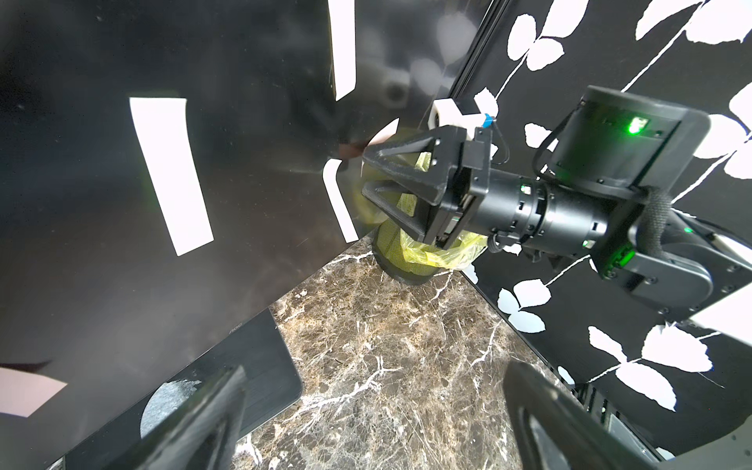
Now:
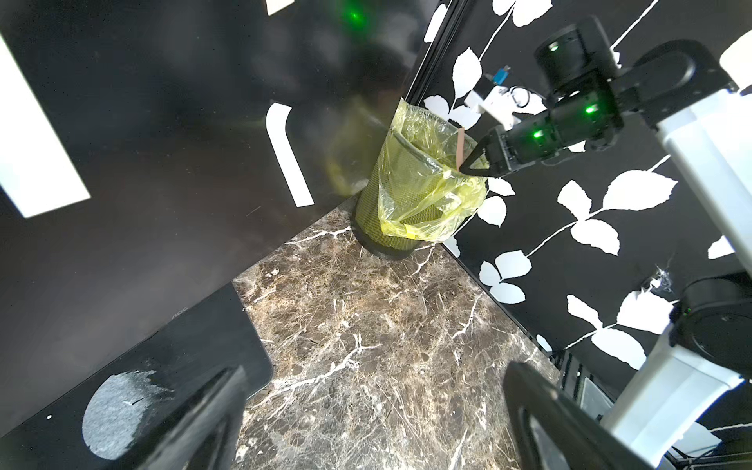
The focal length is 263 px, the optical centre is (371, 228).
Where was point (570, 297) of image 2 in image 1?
[591, 329]
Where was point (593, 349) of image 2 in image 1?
[618, 384]
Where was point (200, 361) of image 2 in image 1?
hidden
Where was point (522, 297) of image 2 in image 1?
[542, 327]
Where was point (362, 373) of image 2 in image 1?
[384, 394]
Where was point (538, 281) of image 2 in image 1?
[558, 310]
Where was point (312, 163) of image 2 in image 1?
[351, 201]
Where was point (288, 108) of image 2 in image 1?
[339, 161]
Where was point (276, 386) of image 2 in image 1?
[304, 402]
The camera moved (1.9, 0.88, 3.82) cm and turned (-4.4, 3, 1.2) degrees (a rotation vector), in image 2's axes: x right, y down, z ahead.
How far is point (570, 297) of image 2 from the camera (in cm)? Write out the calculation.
Same point in image 1: (591, 329)
Lens distortion: small
Corrected for the turn = (591, 329) rotated by (4.4, -3, -1.2) degrees = (565, 299)
Parallax in x = 565 - 570 = -5 px, too small to triangulate
Depth by eye ~ 64.5 cm
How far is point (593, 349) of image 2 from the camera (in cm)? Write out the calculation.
Same point in image 1: (618, 384)
Lens distortion: small, but non-square pixels can throw off triangulation
Depth by eye ~ 64.0 cm
